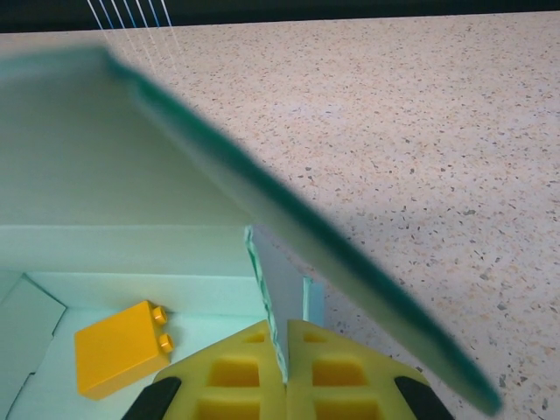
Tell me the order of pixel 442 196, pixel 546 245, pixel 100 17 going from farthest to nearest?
pixel 100 17
pixel 442 196
pixel 546 245

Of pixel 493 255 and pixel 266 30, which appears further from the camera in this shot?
pixel 266 30

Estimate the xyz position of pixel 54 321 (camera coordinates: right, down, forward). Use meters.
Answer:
(-0.128, 0.061, 0.191)

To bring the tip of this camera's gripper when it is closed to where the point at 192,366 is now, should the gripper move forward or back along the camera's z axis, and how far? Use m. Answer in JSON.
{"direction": "back", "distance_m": 0.025}

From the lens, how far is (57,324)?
0.634 ft

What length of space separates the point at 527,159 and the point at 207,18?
0.42 meters

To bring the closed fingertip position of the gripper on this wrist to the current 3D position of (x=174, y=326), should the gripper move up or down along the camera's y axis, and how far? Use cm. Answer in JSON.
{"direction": "down", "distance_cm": 2.7}

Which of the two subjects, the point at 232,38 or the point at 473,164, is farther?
the point at 232,38

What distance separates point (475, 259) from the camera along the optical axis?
189 mm

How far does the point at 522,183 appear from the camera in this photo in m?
0.22

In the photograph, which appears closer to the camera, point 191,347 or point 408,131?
point 191,347

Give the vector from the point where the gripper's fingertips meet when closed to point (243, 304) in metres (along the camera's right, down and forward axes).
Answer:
(-0.020, 0.011, 0.079)

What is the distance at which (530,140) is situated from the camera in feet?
0.79

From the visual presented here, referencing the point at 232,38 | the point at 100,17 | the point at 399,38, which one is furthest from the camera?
the point at 100,17

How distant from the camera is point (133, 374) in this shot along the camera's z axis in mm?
165

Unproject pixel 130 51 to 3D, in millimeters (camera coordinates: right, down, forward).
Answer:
(-184, -199, 416)

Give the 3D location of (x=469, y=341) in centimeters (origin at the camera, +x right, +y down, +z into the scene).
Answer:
(9.0, 6.1, 16.2)

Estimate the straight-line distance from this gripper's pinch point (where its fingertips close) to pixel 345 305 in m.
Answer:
0.10

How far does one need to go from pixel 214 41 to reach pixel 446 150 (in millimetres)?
299

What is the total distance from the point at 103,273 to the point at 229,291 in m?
0.06

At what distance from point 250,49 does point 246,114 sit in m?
0.12

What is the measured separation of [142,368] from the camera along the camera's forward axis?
0.543ft

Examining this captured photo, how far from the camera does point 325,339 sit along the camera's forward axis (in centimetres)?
7.9

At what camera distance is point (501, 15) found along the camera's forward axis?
1.190 feet

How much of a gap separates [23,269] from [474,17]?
0.46 m

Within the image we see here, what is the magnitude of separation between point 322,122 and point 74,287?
0.21 m

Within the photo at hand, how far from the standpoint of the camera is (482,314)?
0.17 meters
